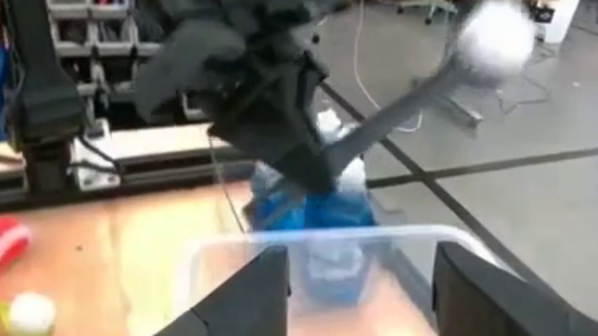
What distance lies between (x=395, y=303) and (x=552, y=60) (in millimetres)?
4389

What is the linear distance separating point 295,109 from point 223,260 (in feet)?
0.553

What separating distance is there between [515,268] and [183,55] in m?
1.982

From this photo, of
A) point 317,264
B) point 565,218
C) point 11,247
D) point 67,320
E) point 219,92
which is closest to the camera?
point 219,92

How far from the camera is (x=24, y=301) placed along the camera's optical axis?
476 mm

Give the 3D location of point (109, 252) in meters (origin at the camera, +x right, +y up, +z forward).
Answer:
(-0.221, -0.098, 0.604)

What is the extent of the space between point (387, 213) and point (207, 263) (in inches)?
72.49

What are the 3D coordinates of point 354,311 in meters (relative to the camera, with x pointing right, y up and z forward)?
(0.060, -0.157, 0.563)

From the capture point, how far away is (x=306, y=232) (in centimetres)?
43.0

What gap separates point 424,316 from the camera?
562 mm

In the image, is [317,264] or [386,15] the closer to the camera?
[317,264]

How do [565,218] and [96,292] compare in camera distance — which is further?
[565,218]

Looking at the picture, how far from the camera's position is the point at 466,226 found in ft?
7.127

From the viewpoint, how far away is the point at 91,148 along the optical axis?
2.338 feet

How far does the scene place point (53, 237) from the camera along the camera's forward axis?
61.3 centimetres

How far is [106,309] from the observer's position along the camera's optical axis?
52.8 centimetres

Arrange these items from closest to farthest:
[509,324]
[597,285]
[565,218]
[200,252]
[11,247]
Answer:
[509,324], [200,252], [11,247], [597,285], [565,218]

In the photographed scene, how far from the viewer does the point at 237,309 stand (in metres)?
0.074

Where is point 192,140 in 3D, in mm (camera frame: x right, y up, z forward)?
(-169, 44, 828)

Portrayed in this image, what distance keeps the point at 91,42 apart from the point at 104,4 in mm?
162

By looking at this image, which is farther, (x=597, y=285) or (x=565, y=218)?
(x=565, y=218)

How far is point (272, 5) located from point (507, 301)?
0.826ft

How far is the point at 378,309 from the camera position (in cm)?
56.6
